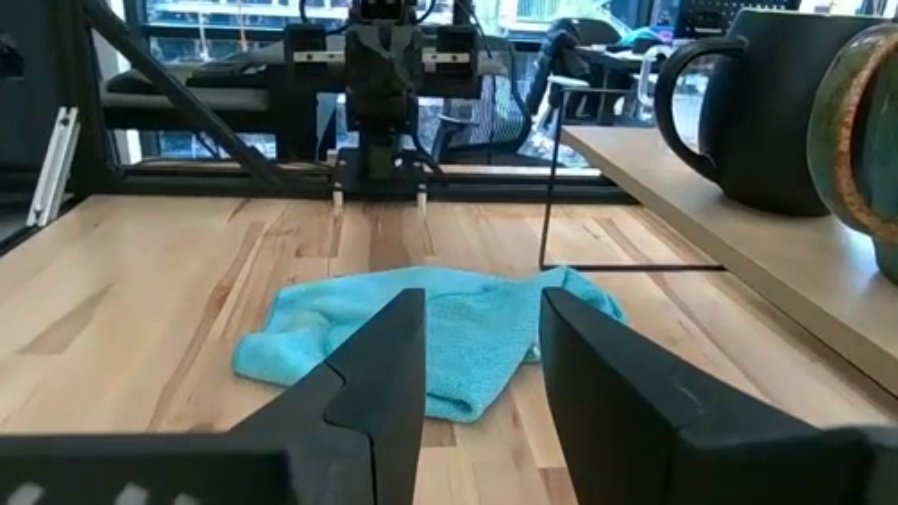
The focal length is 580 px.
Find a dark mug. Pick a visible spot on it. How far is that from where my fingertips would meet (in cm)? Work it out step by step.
Where the fingertips would meet: pixel (490, 310), depth: about 10.9 cm
Dark mug: pixel (779, 47), depth: about 29.3 cm
Ahead = object depth - fingertip depth = 29.3 - 10.9 = 18.4 cm
Right of the fingertips: about 16.5 cm
Down from the fingertips: about -10.2 cm
Distance = sqrt(ahead^2 + right^2 + down^2) = sqrt(18.4^2 + 16.5^2 + (-10.2)^2) = 26.7 cm
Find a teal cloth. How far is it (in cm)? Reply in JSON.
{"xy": [482, 317], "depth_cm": 44.8}
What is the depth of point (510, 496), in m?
0.32
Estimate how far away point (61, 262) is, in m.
0.56
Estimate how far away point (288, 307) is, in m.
0.47
